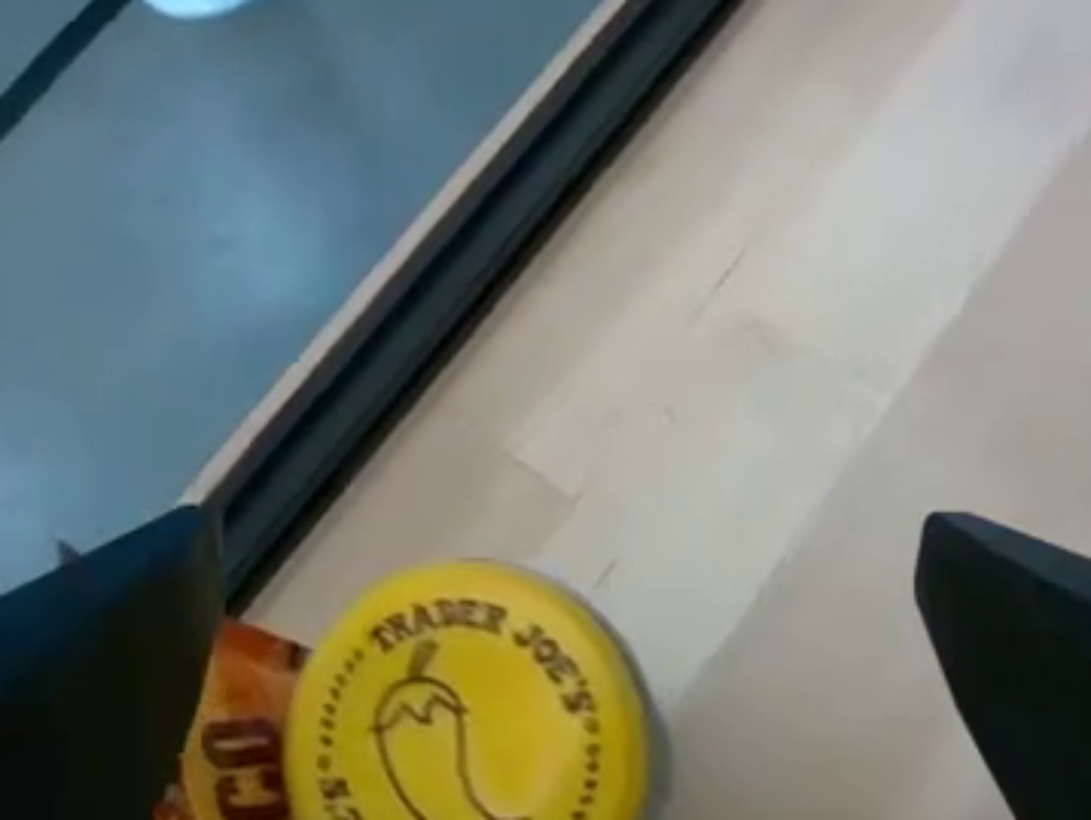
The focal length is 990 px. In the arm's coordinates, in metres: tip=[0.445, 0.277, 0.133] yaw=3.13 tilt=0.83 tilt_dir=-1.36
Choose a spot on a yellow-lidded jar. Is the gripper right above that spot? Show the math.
Yellow-lidded jar: at (458, 739)
Spot straight below the gripper: (569, 598)
Offset right in the picture ≈ -0.015 m
Offset up in the picture ≈ -0.017 m
Picture right, in the arm's axes = (cos(yaw), sin(yaw)) = (cos(3.13), sin(3.13)) = (-1.000, 0.012)
Picture up, in the arm's axes = (-sin(yaw), cos(yaw)) = (-0.012, -1.000)
Move = offset right · picture right + offset up · picture up = -0.015 · (-1.000, 0.012) + (-0.017) · (-0.012, -1.000) = (0.015, 0.017) m
Target = tip + move = (0.445, 0.277) + (0.015, 0.017) = (0.460, 0.294) m
Distance to move = √(0.015² + 0.017²) = 0.023 m
Lined up (within 0.02 m)? 0.023 ≥ 0.02, so no
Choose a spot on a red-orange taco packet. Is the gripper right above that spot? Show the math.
Red-orange taco packet: at (211, 809)
Spot straight below the gripper: (569, 598)
Offset right in the picture ≈ -0.055 m
Offset up in the picture ≈ -0.025 m
Picture right, in the arm's axes = (cos(yaw), sin(yaw)) = (cos(3.13), sin(3.13)) = (-1.000, 0.012)
Picture up, in the arm's axes = (-sin(yaw), cos(yaw)) = (-0.012, -1.000)
Move = offset right · picture right + offset up · picture up = -0.055 · (-1.000, 0.012) + (-0.025) · (-0.012, -1.000) = (0.055, 0.024) m
Target = tip + move = (0.445, 0.277) + (0.055, 0.024) = (0.500, 0.301) m
Distance to move = √(0.055² + 0.024²) = 0.060 m
Lined up (within 0.02 m)? 0.060 ≥ 0.02, so no
